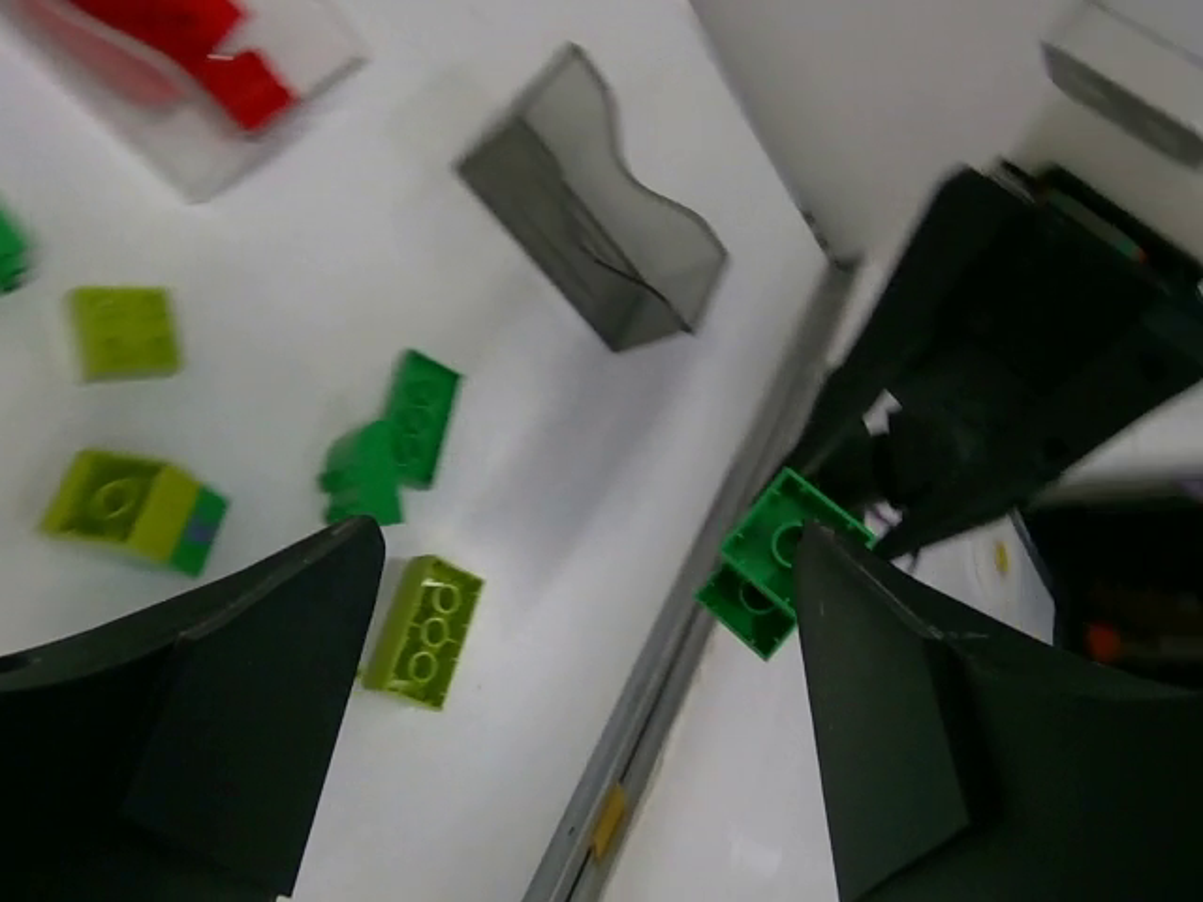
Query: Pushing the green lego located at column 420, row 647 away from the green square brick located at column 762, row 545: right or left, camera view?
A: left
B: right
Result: A
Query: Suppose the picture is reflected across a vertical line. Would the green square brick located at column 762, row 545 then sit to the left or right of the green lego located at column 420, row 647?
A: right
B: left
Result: B
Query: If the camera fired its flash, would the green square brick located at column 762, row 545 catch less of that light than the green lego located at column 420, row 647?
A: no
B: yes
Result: A
